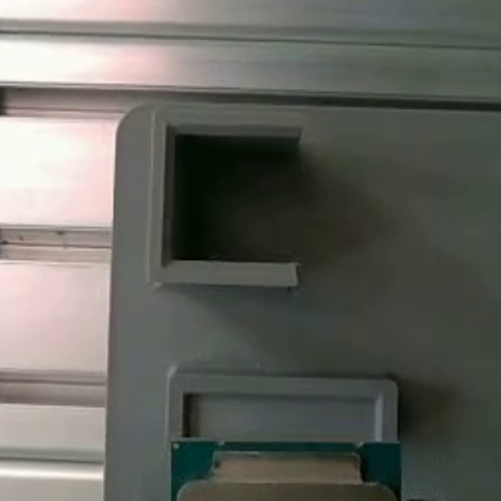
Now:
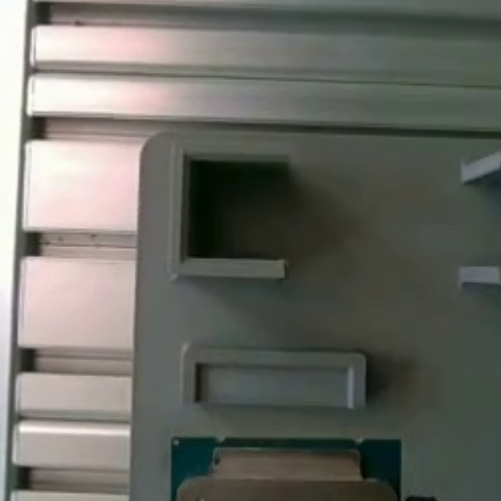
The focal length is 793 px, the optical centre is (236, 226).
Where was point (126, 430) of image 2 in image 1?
[98, 472]
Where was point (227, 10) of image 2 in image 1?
out of view
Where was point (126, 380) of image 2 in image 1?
[99, 411]
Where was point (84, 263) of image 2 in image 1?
[49, 267]
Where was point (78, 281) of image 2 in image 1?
[41, 289]
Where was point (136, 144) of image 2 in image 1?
[111, 119]
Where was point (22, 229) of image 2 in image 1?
out of view
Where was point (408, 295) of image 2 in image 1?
[447, 305]
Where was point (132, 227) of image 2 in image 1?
[107, 222]
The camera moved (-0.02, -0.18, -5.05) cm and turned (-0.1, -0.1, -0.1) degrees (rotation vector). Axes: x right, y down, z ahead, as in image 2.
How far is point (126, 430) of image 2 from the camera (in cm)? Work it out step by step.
In image 1: (98, 472)
Lens distortion: small
With the camera's turn undone = (98, 472) rotated by (0.1, 0.1, 0.1) degrees = (99, 470)
Shift in y = 470 - 430 = 40 px
Pixels from centre = 470 - 226 = 244 px
Depth = (focal length · move down - pixels from centre · move ahead) / shift = (793 · (-0.18) - 244 · (-5.05)) / 40 = (-142.74 - (-1232.2)) / 40 = 1089.46 / 40 = 27.2 cm
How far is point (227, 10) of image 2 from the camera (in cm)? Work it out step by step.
In image 1: out of view, so can't triangulate
Depth by eye ≈ 27.4 cm
